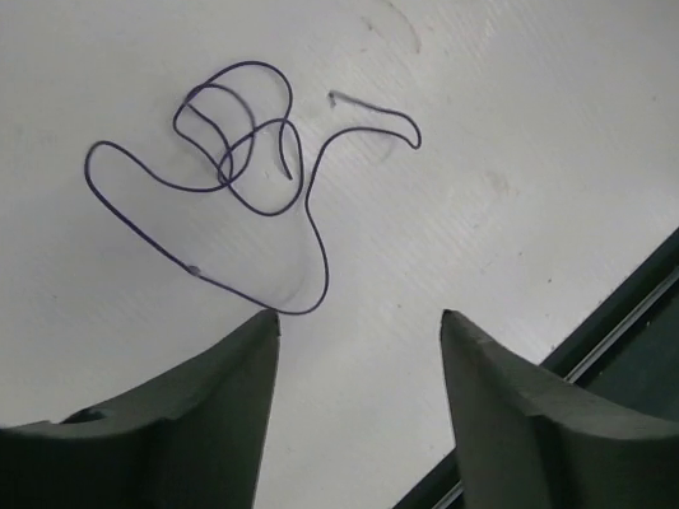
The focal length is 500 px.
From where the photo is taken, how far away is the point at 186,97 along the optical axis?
0.852 ft

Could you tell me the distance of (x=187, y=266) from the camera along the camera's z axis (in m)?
0.273

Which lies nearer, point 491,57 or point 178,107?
point 178,107

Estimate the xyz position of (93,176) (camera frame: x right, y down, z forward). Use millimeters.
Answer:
(-124, -39, 257)

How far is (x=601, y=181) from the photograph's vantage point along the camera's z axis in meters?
0.315

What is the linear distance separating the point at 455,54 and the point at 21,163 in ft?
0.770

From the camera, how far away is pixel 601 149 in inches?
12.26

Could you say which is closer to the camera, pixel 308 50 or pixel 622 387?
pixel 308 50

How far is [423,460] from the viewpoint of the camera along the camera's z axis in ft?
1.057

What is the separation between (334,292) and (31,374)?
166 millimetres

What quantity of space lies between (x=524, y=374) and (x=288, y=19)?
0.763 ft

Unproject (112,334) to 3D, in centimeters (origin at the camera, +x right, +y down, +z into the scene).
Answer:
(-12.1, 4.3, 27.1)

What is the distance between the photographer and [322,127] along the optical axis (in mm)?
276

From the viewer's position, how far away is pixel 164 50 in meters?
0.254

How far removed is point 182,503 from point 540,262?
11.32 inches

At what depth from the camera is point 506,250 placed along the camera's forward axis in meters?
0.309

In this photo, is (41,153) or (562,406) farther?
(41,153)

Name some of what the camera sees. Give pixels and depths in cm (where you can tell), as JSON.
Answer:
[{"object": "white table", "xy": [566, 102], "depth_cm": 30.2}, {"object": "hair-thin dark purple wire", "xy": [241, 143]}]
